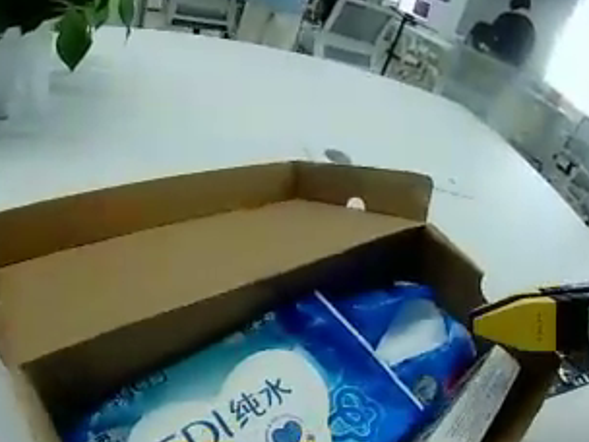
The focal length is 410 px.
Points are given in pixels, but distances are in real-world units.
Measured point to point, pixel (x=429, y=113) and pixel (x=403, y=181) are 70.4 cm apart.
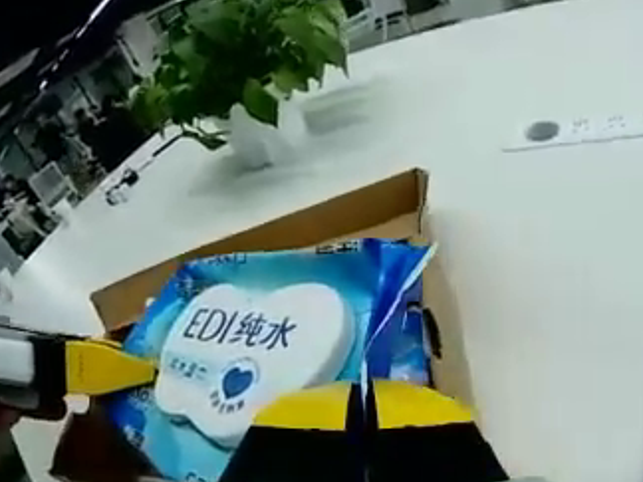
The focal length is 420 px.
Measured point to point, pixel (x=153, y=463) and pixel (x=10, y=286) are 129.1 cm apart.
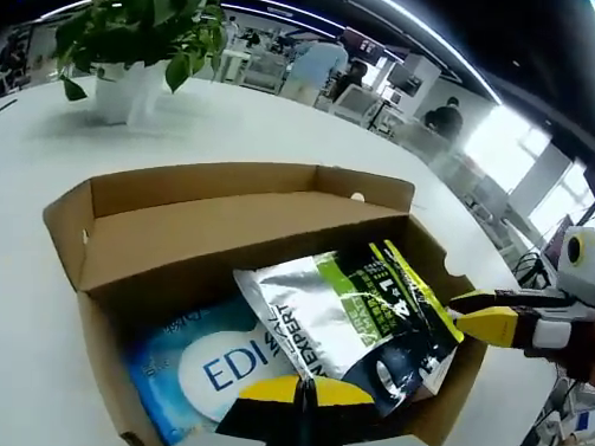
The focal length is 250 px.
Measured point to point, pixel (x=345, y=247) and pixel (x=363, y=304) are 4.7 cm apart.
